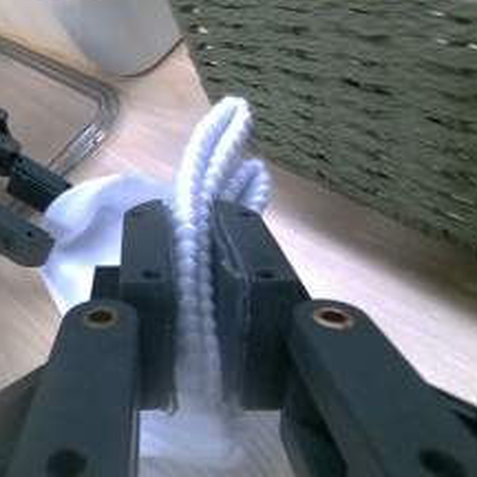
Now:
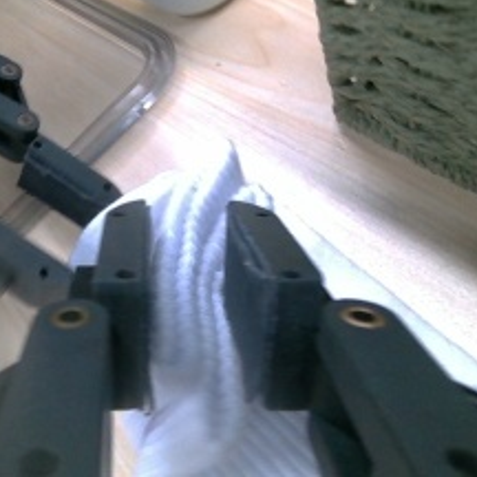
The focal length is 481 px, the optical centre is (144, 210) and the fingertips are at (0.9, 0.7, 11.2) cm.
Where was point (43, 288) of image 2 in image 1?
[28, 245]
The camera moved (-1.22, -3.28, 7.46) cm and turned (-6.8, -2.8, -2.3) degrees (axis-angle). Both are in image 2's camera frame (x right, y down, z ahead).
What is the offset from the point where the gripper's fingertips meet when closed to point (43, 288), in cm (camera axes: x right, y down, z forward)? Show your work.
Same point in image 1: (28, 245)
Lens distortion: small
Without the rotation = (28, 245) rotated by (6.8, 2.8, 2.3) degrees = (53, 184)
Parallax in y = 184 - 288 = -104 px
Pixels from centre = 184 - 210 = -26 px
Depth = (focal length * move down - pixels from centre * move ahead) / parallax = (481 * (-3.28) - (-26) * 7.46) / (-104) = (-1577.68 - (-193.96)) / (-104) = -1383.72 / (-104) = 13.3 cm
Right of the camera = (x - centre x) * depth / focal length = (43 - 144) * 13.3 / 481 = -2.8 cm
Down from the camera = (y - centre y) * depth / focal length = (288 - 210) * 13.3 / 481 = 2.2 cm
Offset = (right, down, depth) - fingertips = (-2.8, 2.2, 13.3) - (0.9, 0.7, 11.2) = (-3.7, 1.5, 2.1) cm
Between the fingers? no
